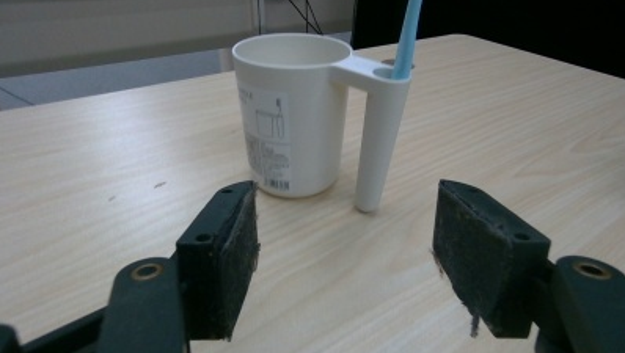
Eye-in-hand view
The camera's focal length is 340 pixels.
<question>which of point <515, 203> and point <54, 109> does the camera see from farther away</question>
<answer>point <54, 109></answer>
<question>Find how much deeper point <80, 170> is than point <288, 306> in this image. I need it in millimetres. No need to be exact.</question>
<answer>87 millimeters</answer>
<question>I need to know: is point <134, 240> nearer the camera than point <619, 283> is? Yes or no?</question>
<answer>no</answer>
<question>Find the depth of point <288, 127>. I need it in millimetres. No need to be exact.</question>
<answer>207 millimeters</answer>
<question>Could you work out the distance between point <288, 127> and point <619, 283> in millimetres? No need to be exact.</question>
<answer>170 millimeters</answer>
